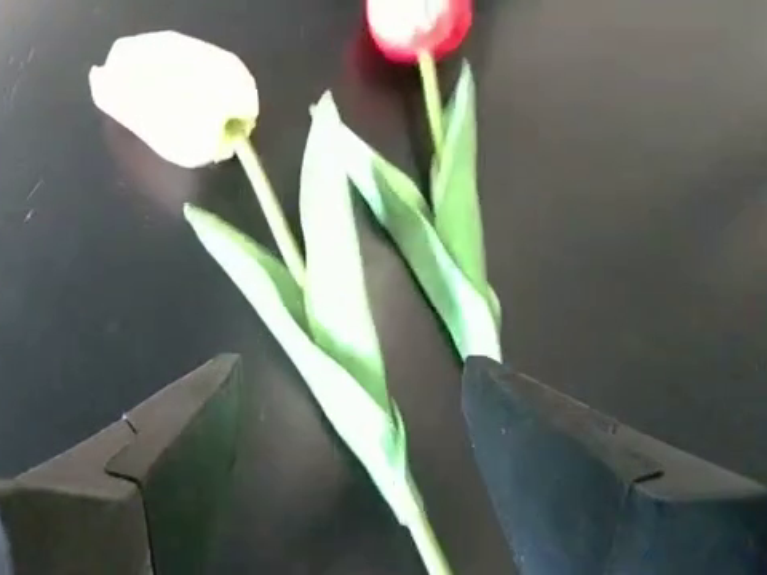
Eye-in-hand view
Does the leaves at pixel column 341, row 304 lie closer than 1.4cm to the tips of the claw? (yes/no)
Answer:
no
